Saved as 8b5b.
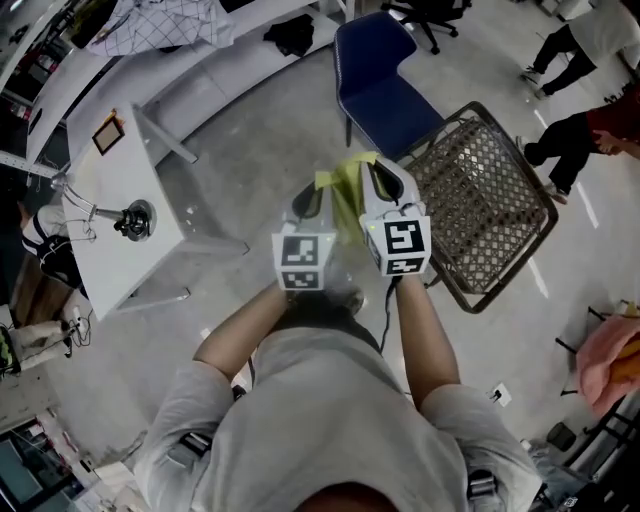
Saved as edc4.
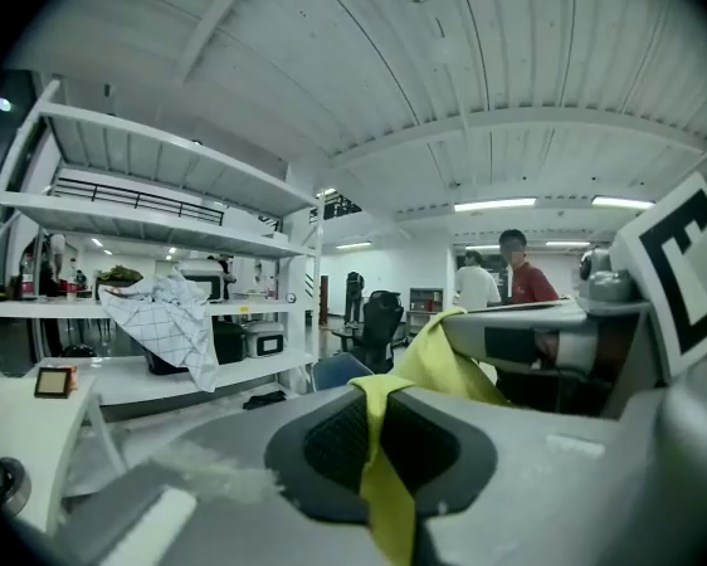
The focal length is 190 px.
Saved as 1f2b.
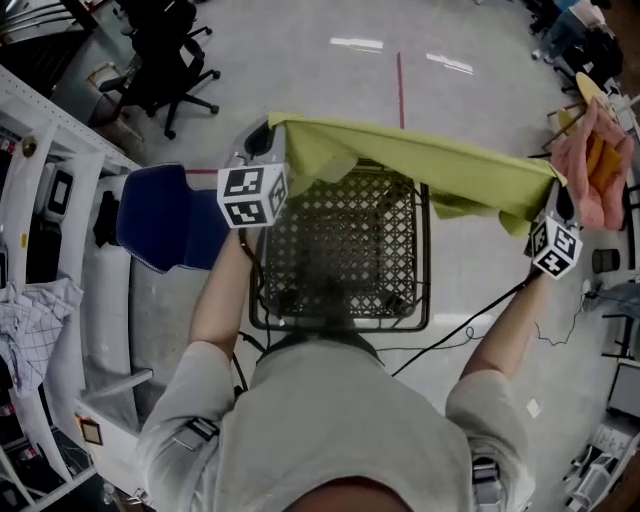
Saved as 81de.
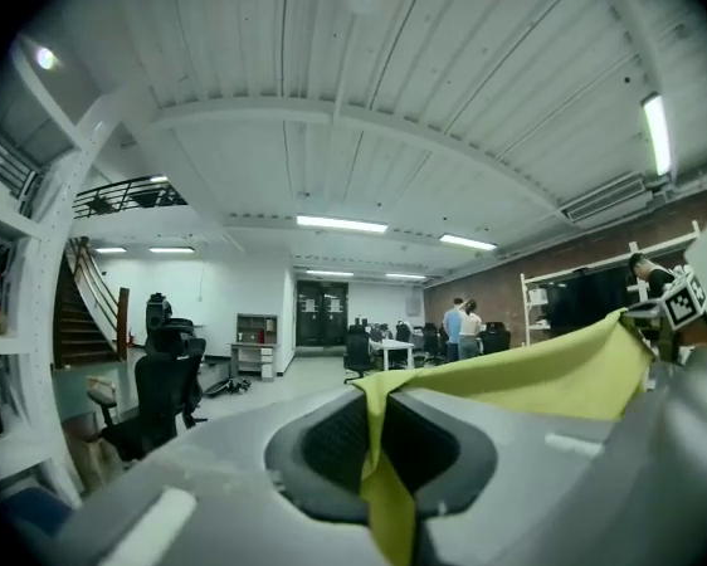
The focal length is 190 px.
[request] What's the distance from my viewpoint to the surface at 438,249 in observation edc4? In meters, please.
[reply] 4.27
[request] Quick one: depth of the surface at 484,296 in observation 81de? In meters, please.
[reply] 4.19
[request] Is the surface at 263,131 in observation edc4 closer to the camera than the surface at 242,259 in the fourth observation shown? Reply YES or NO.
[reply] YES
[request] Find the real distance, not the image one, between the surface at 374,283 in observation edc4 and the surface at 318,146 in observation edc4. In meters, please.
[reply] 3.68
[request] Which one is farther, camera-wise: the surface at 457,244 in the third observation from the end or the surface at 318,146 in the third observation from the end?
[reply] surface at 457,244 in the third observation from the end
